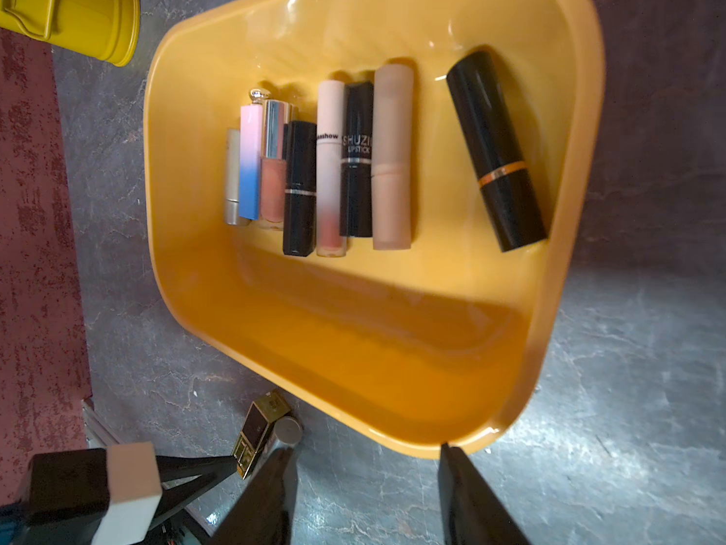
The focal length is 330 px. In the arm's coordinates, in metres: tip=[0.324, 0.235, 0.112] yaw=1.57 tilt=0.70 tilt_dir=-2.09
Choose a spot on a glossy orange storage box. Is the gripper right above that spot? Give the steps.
Glossy orange storage box: at (404, 339)
Spot straight below the gripper: (463, 372)
Offset right in the image ≈ -0.041 m
Offset up in the image ≈ 0.005 m
Image right, in the arm's axes = (cos(yaw), sin(yaw)) = (cos(1.57), sin(1.57)) = (0.001, 1.000)
Image up, in the arm's axes = (-sin(yaw), cos(yaw)) = (-1.000, 0.001)
Move = offset right × image right + offset up × image up = -0.041 × (0.001, 1.000) + 0.005 × (-1.000, 0.001) = (-0.005, -0.041) m
New position = tip + move = (0.324, 0.235) + (-0.005, -0.041) = (0.319, 0.194) m
Distance to move = √((-0.005)² + (-0.041)²) = 0.041 m
Lined up (within 0.02 m)? 0.041 ≥ 0.02, so no
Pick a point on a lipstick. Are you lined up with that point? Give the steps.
Lipstick: at (504, 182)
Spot straight below the gripper: (463, 372)
Offset right in the image ≈ 0.015 m
Offset up in the image ≈ 0.083 m
Image right, in the arm's axes = (cos(yaw), sin(yaw)) = (cos(1.57), sin(1.57)) = (0.001, 1.000)
Image up, in the arm's axes = (-sin(yaw), cos(yaw)) = (-1.000, 0.001)
Move = offset right × image right + offset up × image up = 0.015 × (0.001, 1.000) + 0.083 × (-1.000, 0.001) = (-0.083, 0.015) m
New position = tip + move = (0.324, 0.235) + (-0.083, 0.015) = (0.241, 0.250) m
Distance to move = √((-0.083)² + 0.015²) = 0.084 m
Lined up (within 0.02 m)? 0.084 ≥ 0.02, so no
